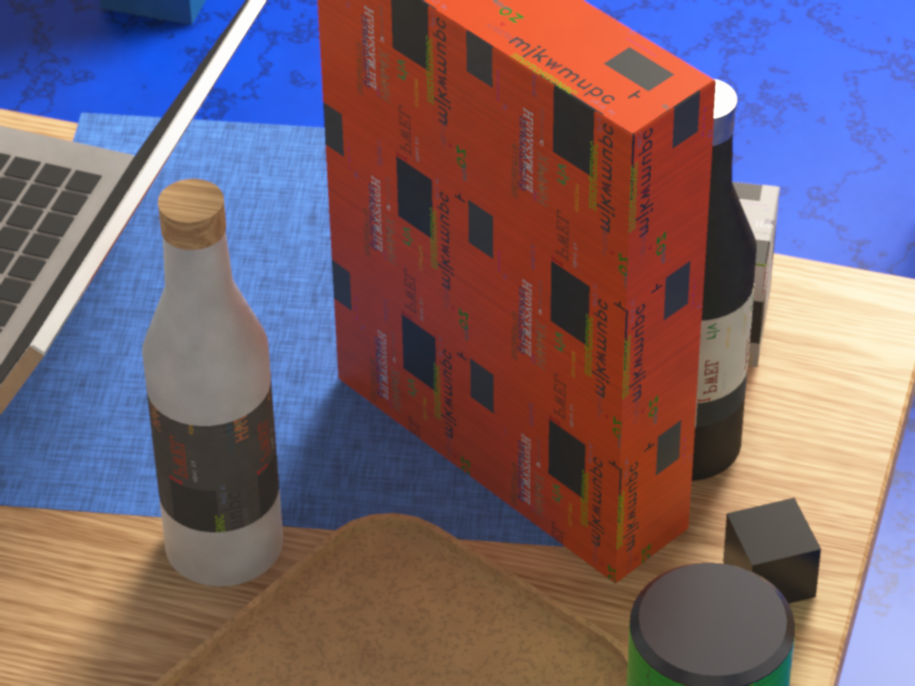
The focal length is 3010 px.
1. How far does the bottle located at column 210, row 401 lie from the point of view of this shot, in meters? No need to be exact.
1.4
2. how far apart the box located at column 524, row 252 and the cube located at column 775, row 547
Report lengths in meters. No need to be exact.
0.2
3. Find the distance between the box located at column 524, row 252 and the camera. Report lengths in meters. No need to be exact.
1.4
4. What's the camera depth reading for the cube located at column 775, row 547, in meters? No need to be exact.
1.5
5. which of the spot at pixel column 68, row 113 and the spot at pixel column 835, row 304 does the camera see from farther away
spot at pixel column 68, row 113
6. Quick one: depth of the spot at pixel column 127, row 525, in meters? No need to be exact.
1.5
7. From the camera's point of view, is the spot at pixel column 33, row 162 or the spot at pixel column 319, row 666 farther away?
spot at pixel column 33, row 162
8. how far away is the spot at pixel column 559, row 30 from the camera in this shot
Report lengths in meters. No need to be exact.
1.4
